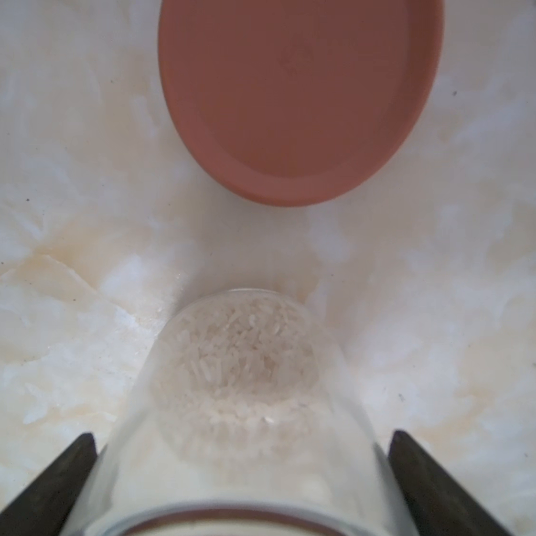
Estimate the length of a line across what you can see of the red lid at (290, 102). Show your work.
True size: about 7.6 cm
Opposite edges: (167, 102), (424, 102)
Size in the image = 424 - 167 = 257 px
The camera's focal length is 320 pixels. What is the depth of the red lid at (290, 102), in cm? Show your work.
Depth = focal length * true size / size in the image = 320 * 7.6 / 257 = 9.5 cm
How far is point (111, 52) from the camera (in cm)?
11.0
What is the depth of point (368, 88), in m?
0.09
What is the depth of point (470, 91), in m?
0.11
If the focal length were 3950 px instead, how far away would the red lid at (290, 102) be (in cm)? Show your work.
Depth = focal length * true size / size in the image = 3950 * 7.6 / 257 = 116.8 cm
